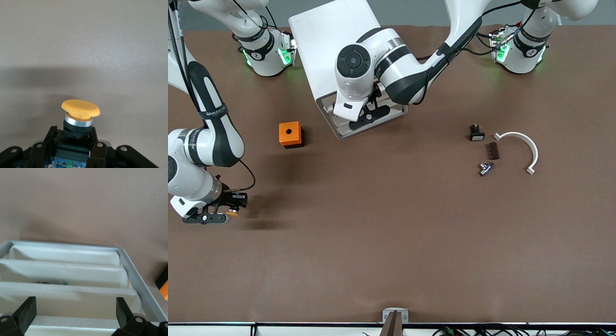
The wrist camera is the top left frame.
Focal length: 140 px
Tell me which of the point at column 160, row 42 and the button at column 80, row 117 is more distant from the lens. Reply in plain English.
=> The more distant is the point at column 160, row 42.
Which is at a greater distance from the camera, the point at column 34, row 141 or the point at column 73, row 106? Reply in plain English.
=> Farther: the point at column 34, row 141
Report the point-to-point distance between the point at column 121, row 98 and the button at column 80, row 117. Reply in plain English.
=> I'd say 97 mm.
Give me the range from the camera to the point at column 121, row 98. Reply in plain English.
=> Approximately 205 mm.
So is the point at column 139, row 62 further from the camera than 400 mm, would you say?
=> no
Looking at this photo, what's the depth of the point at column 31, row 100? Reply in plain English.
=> The point at column 31, row 100 sits about 200 mm away.
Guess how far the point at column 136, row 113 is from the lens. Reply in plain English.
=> It's 209 mm away.
